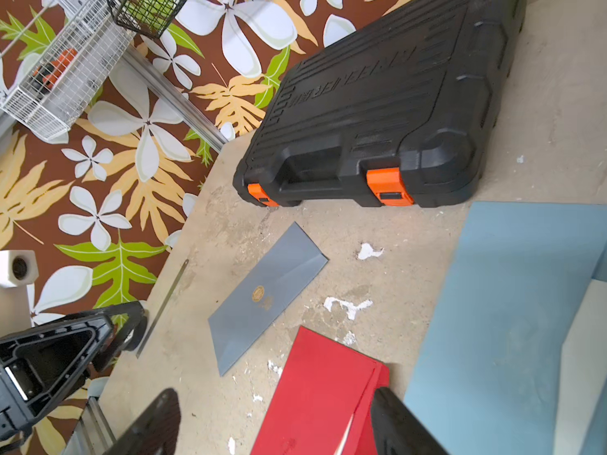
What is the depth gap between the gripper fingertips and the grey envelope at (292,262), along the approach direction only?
11.5 in.

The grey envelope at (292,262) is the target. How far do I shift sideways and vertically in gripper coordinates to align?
Right: 1.0 in and down: 4.5 in.

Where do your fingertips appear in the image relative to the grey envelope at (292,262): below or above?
Below.

